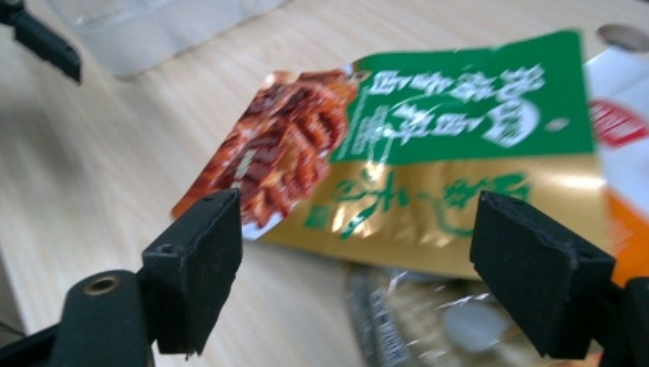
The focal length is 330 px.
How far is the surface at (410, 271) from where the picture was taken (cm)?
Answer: About 16.0 cm.
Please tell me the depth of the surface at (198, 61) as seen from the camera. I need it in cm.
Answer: About 31.2 cm.
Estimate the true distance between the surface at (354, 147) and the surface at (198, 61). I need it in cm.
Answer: About 20.0 cm.
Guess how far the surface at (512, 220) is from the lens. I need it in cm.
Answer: About 8.1 cm.
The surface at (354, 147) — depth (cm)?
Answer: About 20.0 cm.
